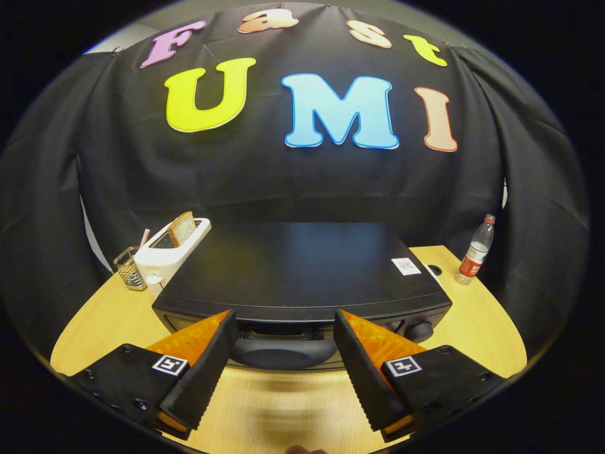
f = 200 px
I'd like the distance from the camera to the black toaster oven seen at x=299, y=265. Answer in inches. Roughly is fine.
9

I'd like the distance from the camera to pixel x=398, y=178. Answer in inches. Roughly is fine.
24

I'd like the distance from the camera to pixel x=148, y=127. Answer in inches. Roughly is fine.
18

